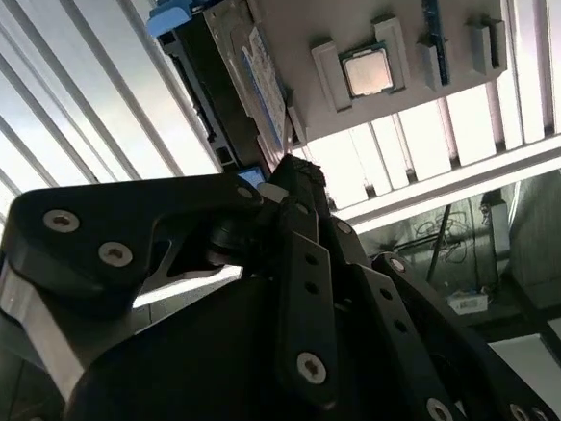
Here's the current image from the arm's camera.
### How far from the camera would you say the spot at pixel (194, 192) is?
It's roughly 10.1 cm from the lens.

### What is the depth value of the spot at pixel (538, 69)?
30.4 cm.

### Compare the depth of the spot at pixel (455, 295) and the spot at pixel (169, 135); which is closer to the camera?
The spot at pixel (169, 135) is closest.

### From where this photo was taken, how far away is the spot at pixel (49, 242)?
I'd say 6.7 cm.

### Is distance camera to the spot at pixel (46, 48) smaller than 15 cm? Answer yes or no.
no

### Depth of the spot at pixel (88, 61) from the viewer?
It's roughly 30.2 cm from the lens.

